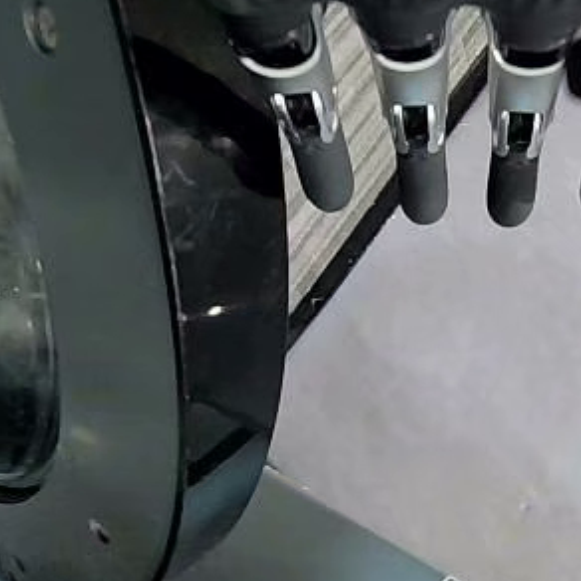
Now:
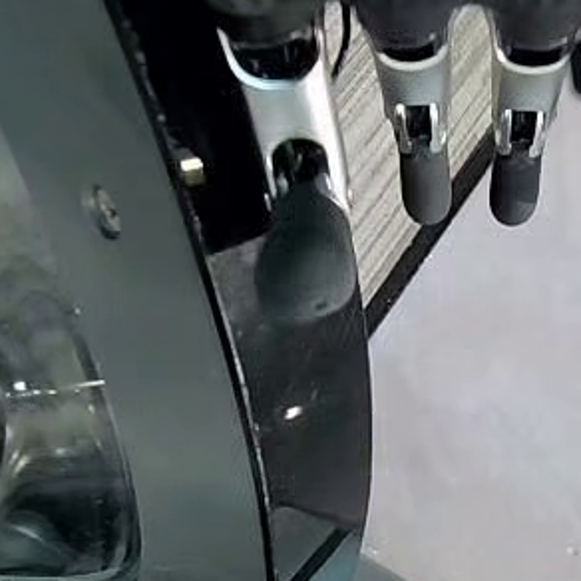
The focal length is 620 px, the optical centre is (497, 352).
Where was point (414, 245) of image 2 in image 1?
[378, 205]
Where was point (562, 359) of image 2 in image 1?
[520, 321]
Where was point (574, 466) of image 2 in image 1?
[528, 426]
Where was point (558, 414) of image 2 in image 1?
[514, 376]
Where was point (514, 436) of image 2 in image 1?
[470, 397]
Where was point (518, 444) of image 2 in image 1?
[474, 405]
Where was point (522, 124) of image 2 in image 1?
on the gripper
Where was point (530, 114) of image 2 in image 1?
on the gripper
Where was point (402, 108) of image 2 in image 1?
on the gripper
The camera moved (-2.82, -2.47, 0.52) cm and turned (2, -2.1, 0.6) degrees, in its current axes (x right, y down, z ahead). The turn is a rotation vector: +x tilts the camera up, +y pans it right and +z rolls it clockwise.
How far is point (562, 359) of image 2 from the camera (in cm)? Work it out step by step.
Same point in image 1: (520, 321)
Lens distortion: small
Without the rotation = (520, 321) rotated by (-2, 2.1, -0.6) degrees = (543, 342)
Shift in x = 543 - 562 = -19 px
Pixels from centre = 543 - 497 = 46 px
Depth = (focal length * move right - pixels from centre * move ahead) / shift = (620 * (-2.82) - 46 * 0.52) / (-19) = (-1748.4 - 23.92) / (-19) = -1772.32 / (-19) = 93.3 cm
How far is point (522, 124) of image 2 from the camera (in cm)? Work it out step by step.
Same point in image 1: it moves with the camera, so can't triangulate
Depth by eye ≈ 16.4 cm
